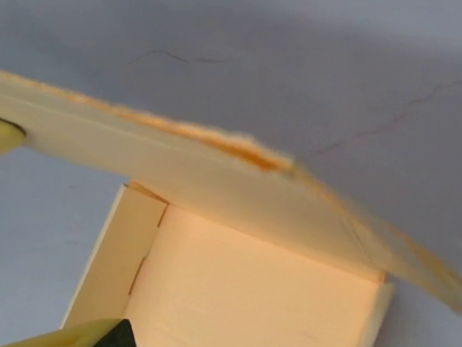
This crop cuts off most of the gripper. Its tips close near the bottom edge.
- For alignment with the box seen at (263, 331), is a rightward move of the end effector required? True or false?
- false
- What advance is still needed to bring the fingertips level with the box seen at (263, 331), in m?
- 0.113 metres
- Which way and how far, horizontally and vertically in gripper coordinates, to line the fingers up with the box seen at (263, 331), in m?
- left 0.019 metres, down 0.111 metres
